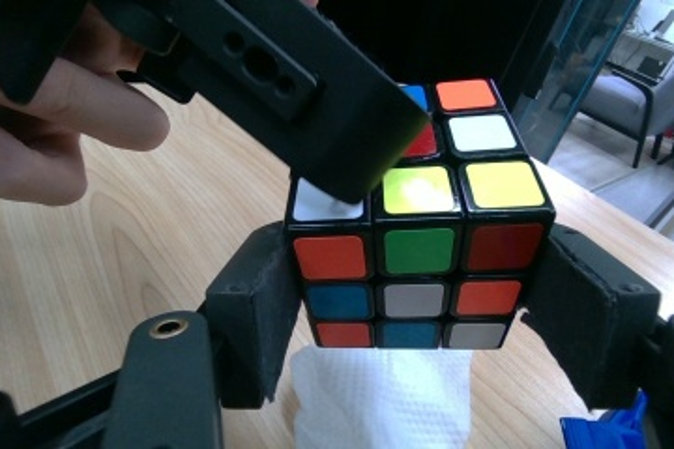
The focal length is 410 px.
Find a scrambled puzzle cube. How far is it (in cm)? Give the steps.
Position in the image: (416, 257)
Edges: (287, 214), (553, 214)
Span in the image = 553 - 287 = 266 px
True span ~ 5.2 cm
Distance = focal length * true span / span in the image = 410 * 5.2 / 266 = 8.0 cm
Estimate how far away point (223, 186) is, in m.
0.300
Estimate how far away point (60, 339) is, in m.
0.178
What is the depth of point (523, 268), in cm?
8.8
